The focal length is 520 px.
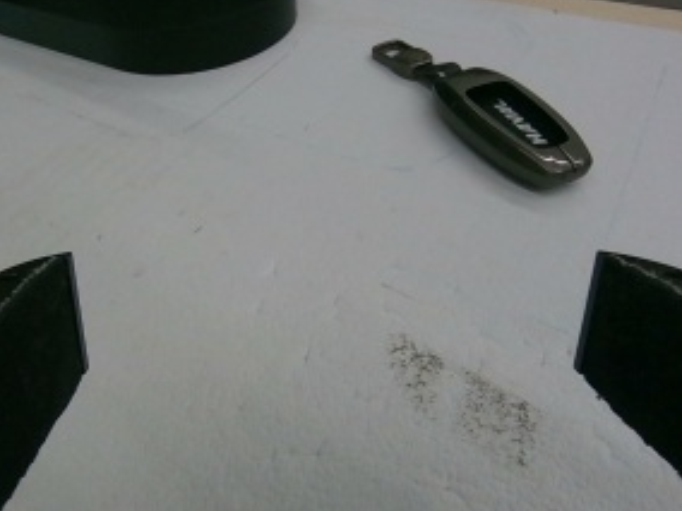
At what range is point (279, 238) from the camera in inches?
8.58

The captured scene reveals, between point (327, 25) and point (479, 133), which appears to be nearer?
point (479, 133)

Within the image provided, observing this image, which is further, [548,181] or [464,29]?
[464,29]

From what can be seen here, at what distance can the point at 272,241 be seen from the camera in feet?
0.713

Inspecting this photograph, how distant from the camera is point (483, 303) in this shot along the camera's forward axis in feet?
0.645

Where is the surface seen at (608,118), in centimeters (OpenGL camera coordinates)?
(13.1, 6.8, -27.6)

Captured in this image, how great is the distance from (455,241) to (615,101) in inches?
5.42

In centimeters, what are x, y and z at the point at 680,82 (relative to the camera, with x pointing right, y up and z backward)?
(17.6, 9.1, -29.7)

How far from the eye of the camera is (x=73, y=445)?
155 mm

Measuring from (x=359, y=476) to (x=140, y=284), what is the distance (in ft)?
0.363

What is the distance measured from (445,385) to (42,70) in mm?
325

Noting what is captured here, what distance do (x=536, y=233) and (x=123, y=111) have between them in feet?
0.745

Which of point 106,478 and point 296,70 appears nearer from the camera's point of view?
point 106,478

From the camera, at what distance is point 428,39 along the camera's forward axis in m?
0.339

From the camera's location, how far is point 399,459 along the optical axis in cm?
15.6

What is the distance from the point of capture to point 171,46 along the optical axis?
0.992 feet

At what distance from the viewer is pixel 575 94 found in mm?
292

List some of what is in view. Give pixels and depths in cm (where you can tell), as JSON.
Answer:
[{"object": "tray", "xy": [138, 20]}, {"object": "dark fob", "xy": [510, 113], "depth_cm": 25.6}]
